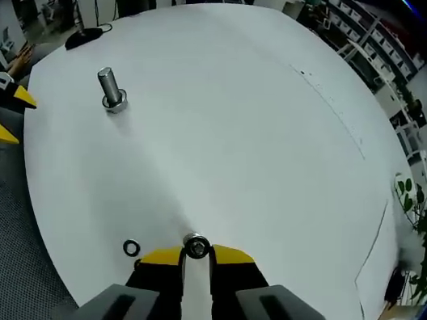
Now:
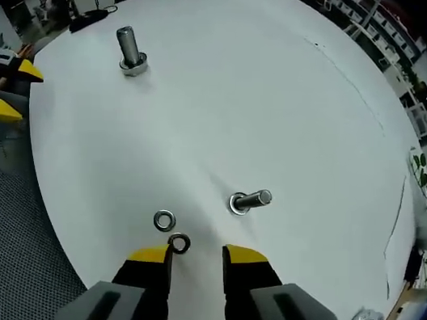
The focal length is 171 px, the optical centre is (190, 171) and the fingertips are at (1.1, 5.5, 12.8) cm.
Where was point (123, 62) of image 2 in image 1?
[105, 99]
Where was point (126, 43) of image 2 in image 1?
[107, 84]
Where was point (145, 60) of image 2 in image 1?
[125, 98]
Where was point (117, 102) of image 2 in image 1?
[99, 138]
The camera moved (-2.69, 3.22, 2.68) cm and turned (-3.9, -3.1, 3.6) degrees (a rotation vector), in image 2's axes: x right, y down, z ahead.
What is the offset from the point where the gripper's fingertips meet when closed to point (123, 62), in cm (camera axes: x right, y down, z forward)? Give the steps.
Same point in image 1: (105, 99)
Lens distortion: too large to triangulate
Depth by eye ≈ 17.4 cm
Right of the camera ≈ -8.7 cm
Down from the camera ≈ -14.0 cm
From the fingertips = (right, down, depth) - fingertips = (-8.7, -14.0, 17.4) - (1.1, 5.5, 12.8) = (-9.8, -19.5, 4.6) cm
Between the fingers? no
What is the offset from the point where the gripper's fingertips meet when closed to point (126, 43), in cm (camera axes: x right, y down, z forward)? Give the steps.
Same point in image 1: (107, 84)
Lens distortion: too large to triangulate
Depth by eye ≈ 13.9 cm
Right of the camera ≈ -7.1 cm
Down from the camera ≈ -14.2 cm
From the fingertips = (right, down, depth) - fingertips = (-7.1, -14.2, 13.9) - (1.1, 5.5, 12.8) = (-8.2, -19.7, 1.1) cm
Between the fingers? no
